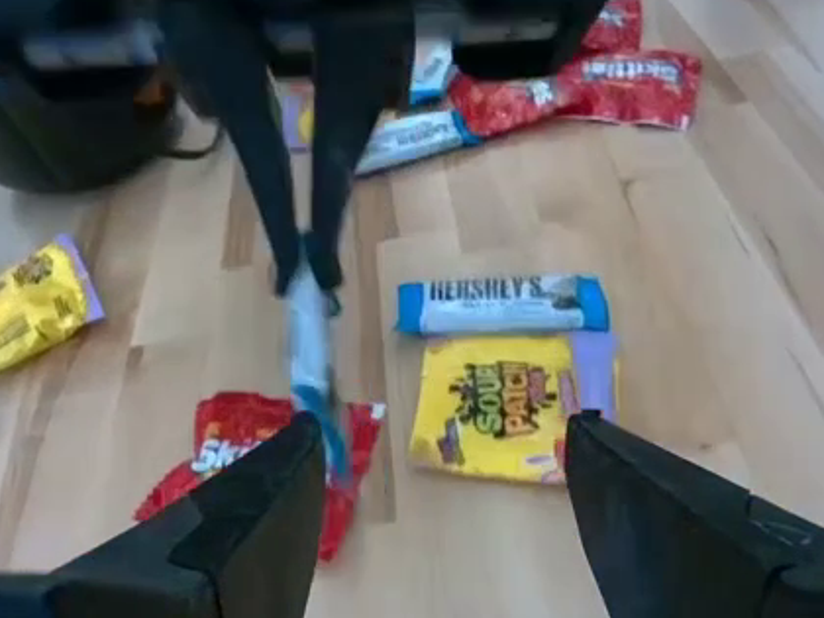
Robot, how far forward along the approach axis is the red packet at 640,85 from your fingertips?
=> 30.0 cm
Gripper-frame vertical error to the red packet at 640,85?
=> Up: 6.4 cm
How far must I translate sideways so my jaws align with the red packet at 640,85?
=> Right: 13.5 cm
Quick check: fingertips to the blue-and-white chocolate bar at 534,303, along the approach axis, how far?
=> 17.3 cm
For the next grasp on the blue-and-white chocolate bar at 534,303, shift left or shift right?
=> Right
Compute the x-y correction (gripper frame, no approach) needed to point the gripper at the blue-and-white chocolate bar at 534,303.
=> Right: 5.3 cm / down: 3.0 cm
